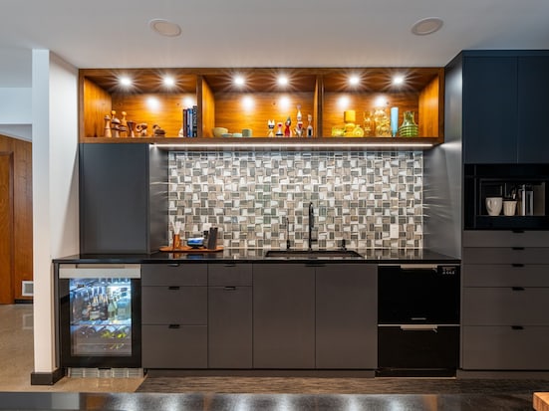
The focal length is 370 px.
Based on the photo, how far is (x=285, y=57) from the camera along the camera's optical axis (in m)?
2.87

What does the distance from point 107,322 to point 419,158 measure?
3071 millimetres

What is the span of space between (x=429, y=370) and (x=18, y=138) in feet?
18.2

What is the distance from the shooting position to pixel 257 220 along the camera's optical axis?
353cm

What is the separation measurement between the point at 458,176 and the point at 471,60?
884 millimetres

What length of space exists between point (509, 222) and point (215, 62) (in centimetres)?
264

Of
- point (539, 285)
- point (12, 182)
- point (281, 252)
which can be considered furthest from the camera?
point (12, 182)

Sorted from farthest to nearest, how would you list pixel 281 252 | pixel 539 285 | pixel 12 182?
pixel 12 182 → pixel 281 252 → pixel 539 285

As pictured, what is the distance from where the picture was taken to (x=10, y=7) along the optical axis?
7.31 feet

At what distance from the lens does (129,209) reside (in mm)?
3153

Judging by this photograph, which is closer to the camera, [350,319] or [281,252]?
[350,319]

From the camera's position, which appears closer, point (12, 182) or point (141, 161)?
point (141, 161)

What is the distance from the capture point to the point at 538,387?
2630 mm

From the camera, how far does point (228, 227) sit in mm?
3539

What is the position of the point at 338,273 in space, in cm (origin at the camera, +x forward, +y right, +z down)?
(281, 49, 52)

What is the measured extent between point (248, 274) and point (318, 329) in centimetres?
68

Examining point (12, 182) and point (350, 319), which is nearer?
point (350, 319)

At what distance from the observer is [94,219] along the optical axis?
3162mm

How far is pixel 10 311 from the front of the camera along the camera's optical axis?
476cm

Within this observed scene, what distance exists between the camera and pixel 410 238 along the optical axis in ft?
11.3

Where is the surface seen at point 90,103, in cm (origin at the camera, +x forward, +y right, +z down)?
(325, -160, -88)

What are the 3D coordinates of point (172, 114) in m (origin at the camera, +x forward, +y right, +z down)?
(3.53, -0.96, -0.86)

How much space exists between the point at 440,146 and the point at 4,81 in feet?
13.4
